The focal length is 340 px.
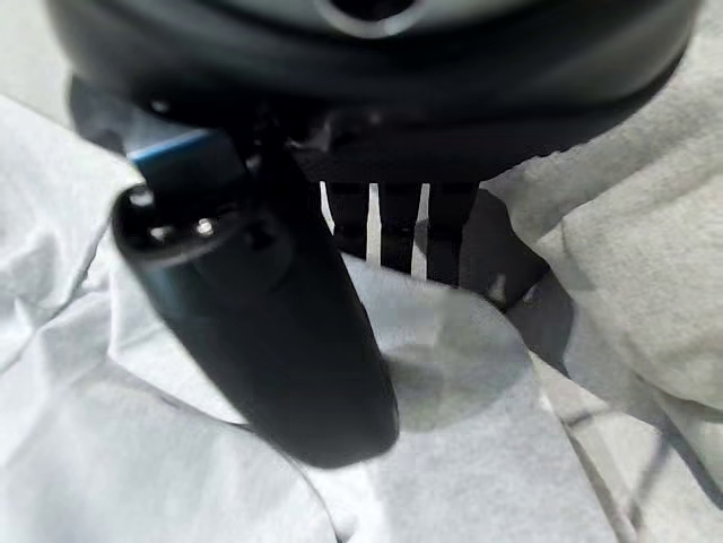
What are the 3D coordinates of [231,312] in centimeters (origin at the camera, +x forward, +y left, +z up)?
(5.4, 2.0, -0.5)

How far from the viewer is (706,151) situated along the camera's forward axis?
9.1 cm

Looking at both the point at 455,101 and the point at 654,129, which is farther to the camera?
the point at 654,129

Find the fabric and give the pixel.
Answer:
(137, 454)

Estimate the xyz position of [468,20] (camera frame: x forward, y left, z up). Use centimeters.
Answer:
(4.1, -1.3, 3.2)

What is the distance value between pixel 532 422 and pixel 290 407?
0.274 feet

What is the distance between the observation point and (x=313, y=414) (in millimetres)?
74

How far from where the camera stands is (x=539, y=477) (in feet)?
0.344

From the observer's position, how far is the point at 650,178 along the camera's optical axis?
100 millimetres

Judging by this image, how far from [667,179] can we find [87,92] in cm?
13.6

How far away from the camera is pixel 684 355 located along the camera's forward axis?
0.105m

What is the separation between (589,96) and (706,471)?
0.493 feet

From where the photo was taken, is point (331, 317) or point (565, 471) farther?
point (565, 471)

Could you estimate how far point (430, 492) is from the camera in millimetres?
108

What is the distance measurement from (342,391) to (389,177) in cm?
4.6

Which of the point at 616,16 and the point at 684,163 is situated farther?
the point at 684,163

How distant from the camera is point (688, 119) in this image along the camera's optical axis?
0.090 m

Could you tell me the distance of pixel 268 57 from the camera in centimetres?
4.3
